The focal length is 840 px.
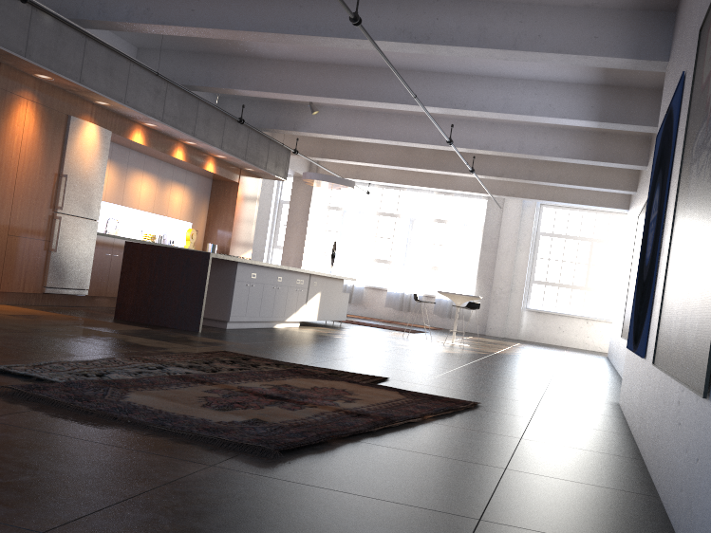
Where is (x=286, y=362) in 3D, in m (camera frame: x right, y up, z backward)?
(-0.64, -0.90, -7.85)

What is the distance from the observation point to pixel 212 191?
1618 cm

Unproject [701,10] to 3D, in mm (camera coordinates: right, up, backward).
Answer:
(2301, 1704, -5556)

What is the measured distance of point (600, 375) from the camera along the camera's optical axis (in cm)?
1256

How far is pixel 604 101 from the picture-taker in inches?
443

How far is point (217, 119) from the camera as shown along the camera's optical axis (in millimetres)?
13736

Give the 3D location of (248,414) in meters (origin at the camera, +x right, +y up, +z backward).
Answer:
(-0.57, -0.80, -4.52)

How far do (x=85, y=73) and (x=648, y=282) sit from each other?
7064 mm

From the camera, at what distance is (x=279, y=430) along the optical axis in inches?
167

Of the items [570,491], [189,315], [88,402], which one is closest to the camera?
[570,491]

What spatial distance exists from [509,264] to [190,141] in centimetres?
1151

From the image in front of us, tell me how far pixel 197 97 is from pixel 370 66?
268 centimetres

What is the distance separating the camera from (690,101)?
519 centimetres

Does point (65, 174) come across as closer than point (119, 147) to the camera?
Yes

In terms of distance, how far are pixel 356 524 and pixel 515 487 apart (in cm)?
119

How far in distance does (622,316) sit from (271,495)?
13.2 m

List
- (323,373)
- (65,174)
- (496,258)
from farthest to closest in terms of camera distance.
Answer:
(496,258) > (65,174) > (323,373)

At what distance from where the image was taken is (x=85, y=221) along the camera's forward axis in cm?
1135

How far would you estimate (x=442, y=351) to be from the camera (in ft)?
42.5

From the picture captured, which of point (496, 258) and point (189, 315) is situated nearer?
point (189, 315)

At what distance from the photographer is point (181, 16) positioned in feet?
32.0

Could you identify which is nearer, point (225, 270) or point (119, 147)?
point (225, 270)

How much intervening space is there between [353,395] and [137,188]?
8.62 meters
